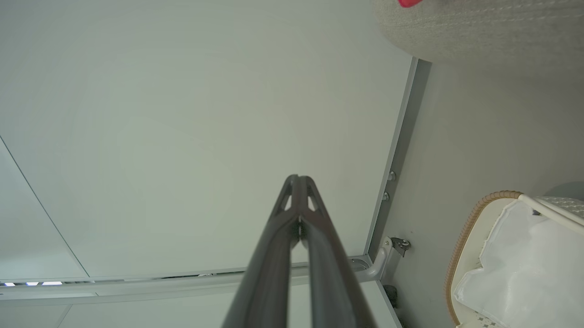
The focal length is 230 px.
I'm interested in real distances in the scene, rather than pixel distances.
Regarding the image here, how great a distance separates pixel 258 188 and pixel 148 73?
44.8cm

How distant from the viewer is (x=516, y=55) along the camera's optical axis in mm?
168

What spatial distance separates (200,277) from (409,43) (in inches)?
38.12

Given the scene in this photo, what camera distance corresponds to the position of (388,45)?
0.593 metres

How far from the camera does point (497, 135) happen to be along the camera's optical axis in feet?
1.525

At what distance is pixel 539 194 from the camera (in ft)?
1.278

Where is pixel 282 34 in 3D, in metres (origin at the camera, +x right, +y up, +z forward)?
(-0.020, 0.324, 0.559)

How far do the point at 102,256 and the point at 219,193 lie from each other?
0.539 m

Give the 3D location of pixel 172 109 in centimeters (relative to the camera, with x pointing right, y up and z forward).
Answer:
(-32.1, 14.7, 60.6)

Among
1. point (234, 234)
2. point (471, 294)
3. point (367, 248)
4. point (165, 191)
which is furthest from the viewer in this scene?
point (367, 248)

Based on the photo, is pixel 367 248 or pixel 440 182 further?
pixel 367 248

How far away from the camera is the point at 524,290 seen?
1.192 feet

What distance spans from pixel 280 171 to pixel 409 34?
53.9cm

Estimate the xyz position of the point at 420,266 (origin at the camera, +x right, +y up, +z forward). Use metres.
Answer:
(0.429, -0.342, 0.728)

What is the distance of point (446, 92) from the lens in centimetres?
59.9

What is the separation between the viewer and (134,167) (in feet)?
2.198

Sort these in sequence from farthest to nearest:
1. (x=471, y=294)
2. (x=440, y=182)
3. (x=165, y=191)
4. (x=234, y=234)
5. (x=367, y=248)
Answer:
(x=367, y=248)
(x=234, y=234)
(x=165, y=191)
(x=440, y=182)
(x=471, y=294)

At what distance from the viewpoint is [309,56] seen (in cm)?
58.8

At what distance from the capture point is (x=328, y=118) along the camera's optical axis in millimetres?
674

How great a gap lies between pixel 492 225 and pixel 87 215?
1086 mm

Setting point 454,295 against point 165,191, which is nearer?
point 454,295

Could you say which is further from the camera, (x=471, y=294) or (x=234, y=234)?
(x=234, y=234)

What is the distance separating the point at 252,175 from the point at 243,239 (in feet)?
0.961
